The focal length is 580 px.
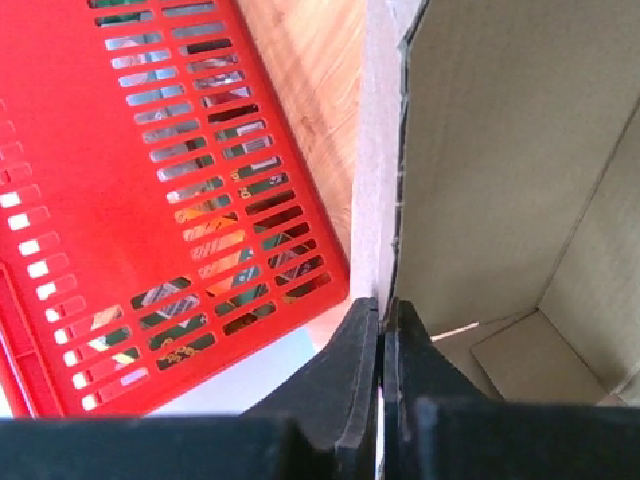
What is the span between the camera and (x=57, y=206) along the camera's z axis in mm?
403

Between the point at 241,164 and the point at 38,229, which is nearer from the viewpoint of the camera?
the point at 38,229

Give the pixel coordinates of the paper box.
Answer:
(515, 131)

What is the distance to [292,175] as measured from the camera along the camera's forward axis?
46.5 cm

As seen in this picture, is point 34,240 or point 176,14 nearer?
point 34,240

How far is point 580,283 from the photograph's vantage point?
0.24m

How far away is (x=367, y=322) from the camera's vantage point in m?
0.12

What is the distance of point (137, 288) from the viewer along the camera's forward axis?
16.11 inches

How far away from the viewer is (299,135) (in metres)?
0.46

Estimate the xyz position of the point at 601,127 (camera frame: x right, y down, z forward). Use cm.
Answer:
(9.8, -3.9, 19.1)

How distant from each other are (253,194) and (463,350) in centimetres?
24.8

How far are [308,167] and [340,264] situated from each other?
0.271ft

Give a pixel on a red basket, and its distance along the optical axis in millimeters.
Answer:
[88, 131], 420 millimeters

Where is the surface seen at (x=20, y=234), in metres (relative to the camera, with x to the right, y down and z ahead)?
(-0.190, -0.003, 0.391)

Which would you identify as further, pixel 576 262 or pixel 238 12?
pixel 238 12

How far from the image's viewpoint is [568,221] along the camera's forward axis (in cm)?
22.5

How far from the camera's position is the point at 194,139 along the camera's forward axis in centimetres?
45.4

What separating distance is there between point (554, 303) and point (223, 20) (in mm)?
351

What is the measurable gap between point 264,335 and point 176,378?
0.221 ft
